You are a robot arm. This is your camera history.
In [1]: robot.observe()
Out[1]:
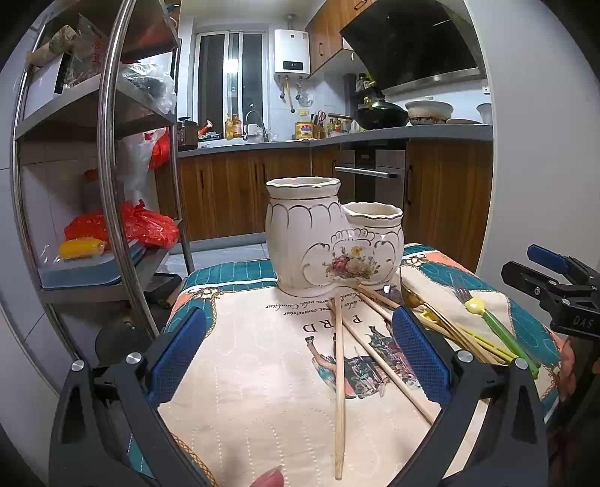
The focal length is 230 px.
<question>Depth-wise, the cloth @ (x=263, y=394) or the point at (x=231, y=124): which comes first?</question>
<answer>The cloth @ (x=263, y=394).</answer>
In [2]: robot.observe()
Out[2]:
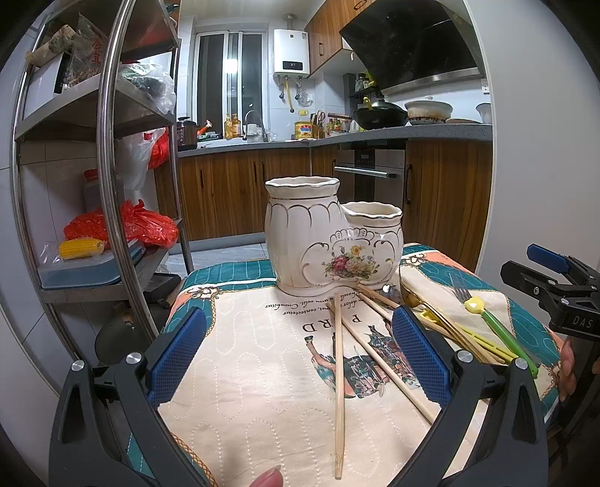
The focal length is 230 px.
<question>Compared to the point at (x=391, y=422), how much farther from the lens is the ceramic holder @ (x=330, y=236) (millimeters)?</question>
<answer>~130 mm.</answer>
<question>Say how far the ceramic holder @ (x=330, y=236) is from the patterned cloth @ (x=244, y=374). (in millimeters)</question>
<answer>~160 mm.</answer>
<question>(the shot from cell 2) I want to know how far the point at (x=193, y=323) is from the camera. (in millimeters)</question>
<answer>~95 mm.</answer>
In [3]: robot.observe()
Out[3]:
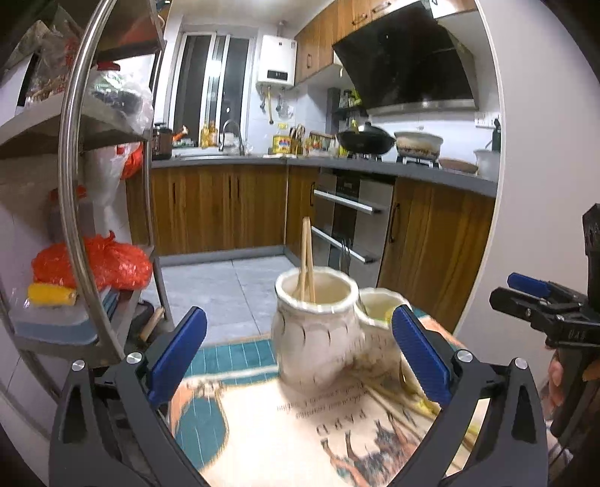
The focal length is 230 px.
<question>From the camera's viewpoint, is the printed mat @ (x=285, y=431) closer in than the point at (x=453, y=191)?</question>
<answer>Yes.</answer>
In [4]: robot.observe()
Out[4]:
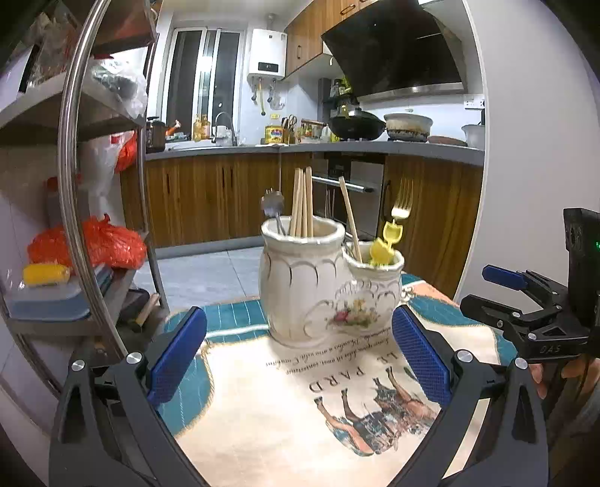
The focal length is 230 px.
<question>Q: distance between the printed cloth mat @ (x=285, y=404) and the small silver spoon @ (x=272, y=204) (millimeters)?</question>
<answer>~204 mm.</answer>
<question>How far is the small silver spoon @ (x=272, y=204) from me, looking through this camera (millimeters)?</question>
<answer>~248 mm.</answer>
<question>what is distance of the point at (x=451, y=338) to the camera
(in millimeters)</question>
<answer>~241 mm.</answer>
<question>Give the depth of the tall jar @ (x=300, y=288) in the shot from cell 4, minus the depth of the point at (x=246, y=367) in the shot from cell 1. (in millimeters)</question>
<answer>38 mm.</answer>
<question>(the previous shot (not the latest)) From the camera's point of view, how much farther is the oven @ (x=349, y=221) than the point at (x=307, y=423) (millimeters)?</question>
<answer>~847 mm.</answer>
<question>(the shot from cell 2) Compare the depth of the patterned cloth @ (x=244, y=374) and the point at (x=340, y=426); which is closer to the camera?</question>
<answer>The point at (x=340, y=426).</answer>
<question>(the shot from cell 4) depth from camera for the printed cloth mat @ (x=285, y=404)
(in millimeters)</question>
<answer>~171 mm.</answer>
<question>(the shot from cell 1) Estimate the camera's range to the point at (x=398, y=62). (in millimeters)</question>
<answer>~1003 mm.</answer>
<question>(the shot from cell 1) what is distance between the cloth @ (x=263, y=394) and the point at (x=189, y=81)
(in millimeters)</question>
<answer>~2416 mm.</answer>
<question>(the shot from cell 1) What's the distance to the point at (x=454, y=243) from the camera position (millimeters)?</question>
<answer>~587 mm.</answer>
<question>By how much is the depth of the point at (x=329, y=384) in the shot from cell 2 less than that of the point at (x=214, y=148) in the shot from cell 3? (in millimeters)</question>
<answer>1695 mm.</answer>
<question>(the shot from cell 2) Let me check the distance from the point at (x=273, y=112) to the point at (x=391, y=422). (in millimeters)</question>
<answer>~2367 mm.</answer>
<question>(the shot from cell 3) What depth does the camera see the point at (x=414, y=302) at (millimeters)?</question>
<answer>~709 mm.</answer>
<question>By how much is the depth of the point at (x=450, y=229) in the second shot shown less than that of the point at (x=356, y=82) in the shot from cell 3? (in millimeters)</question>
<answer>684 mm.</answer>
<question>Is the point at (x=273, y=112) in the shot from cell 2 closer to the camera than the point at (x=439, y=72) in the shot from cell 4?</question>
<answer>No.</answer>
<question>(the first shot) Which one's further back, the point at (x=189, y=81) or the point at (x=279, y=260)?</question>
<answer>The point at (x=189, y=81).</answer>
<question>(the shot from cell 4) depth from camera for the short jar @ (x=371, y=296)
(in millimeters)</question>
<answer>~235 mm.</answer>
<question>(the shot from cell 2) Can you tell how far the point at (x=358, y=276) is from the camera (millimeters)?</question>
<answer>~268 mm.</answer>
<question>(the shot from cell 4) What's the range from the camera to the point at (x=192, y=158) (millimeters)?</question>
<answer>~1383 mm.</answer>
